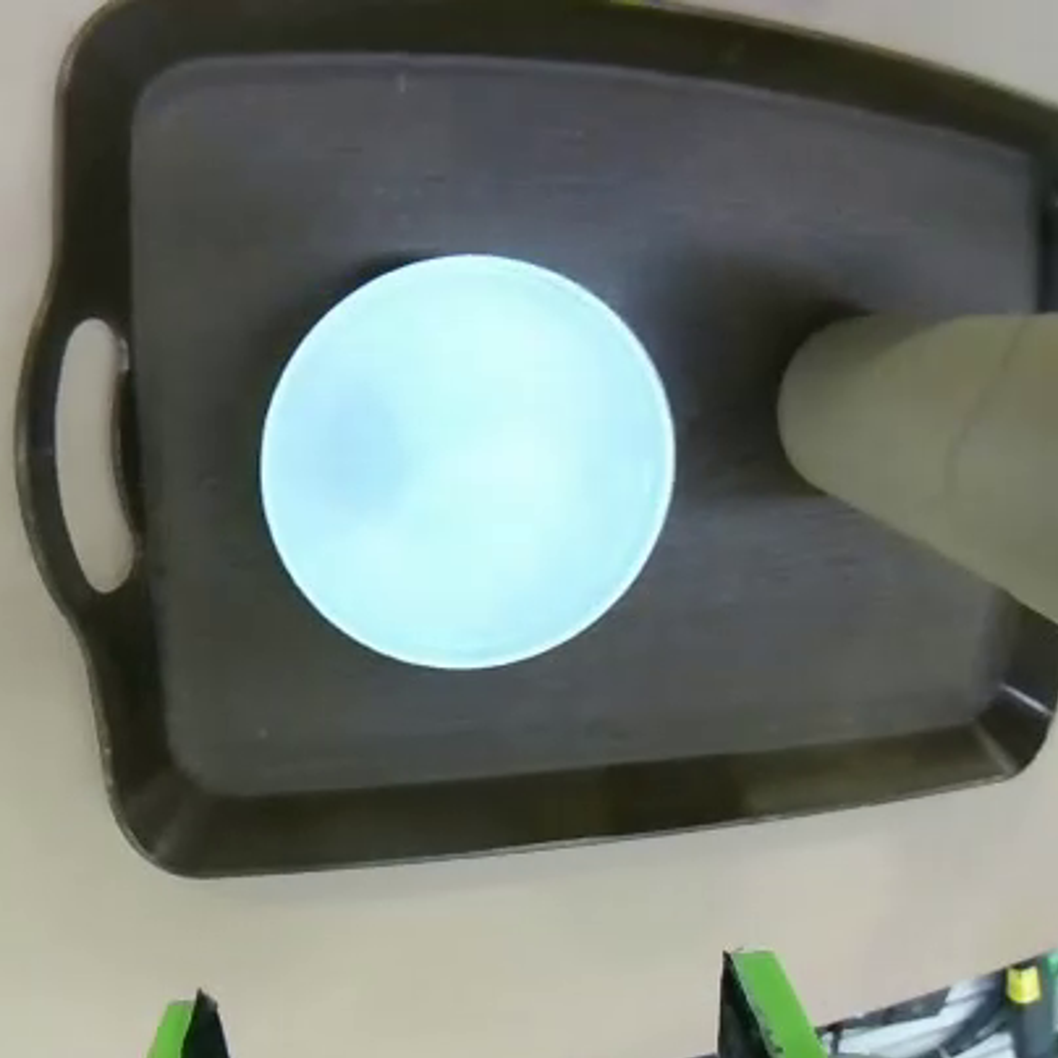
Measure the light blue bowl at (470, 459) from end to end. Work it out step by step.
Actual size ≈ 12.8 cm
Opposite edges: (468, 257), (468, 669)
Apparent size = 669 - 257 = 412 px
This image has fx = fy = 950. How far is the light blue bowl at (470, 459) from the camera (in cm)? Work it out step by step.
Distance = focal length × actual size / apparent size = 950 × 12.8 / 412 = 29.5 cm
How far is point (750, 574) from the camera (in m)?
0.360
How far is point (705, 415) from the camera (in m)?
0.333
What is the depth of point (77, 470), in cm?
29.1
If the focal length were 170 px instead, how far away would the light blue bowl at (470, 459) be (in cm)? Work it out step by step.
Distance = focal length × actual size / apparent size = 170 × 12.8 / 412 = 5.3 cm
